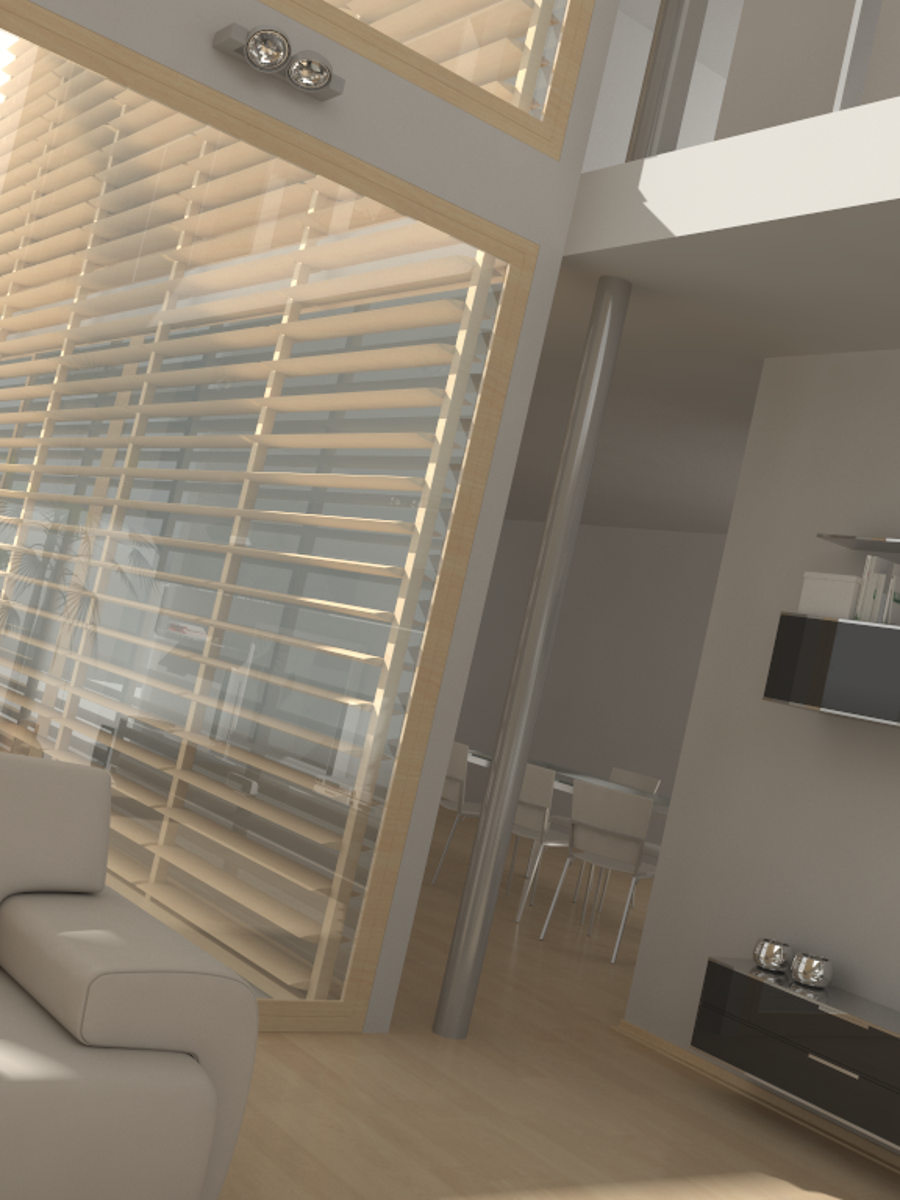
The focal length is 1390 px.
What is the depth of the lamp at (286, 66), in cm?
399.4
